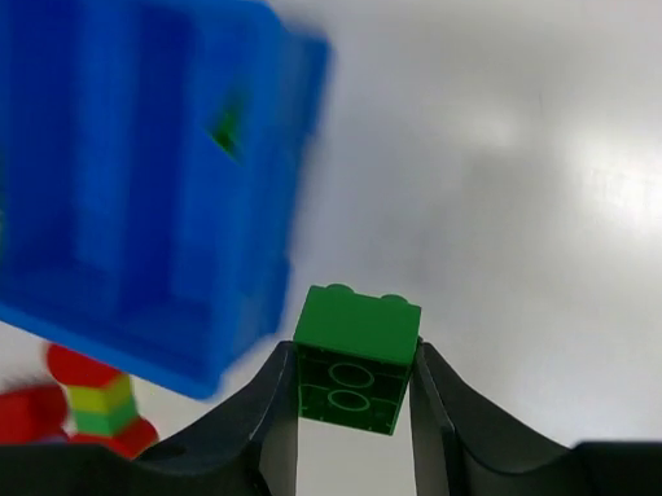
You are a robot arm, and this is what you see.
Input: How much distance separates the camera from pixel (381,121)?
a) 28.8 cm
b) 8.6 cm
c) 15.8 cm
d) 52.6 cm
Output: a
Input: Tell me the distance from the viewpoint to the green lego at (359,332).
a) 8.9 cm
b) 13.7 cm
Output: b
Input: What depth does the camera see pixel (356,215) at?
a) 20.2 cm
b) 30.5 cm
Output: b
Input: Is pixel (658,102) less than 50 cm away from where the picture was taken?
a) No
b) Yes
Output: b
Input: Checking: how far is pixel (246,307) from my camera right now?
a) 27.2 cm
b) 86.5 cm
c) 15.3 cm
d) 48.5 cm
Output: a
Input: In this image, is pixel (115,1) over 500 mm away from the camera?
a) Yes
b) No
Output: b
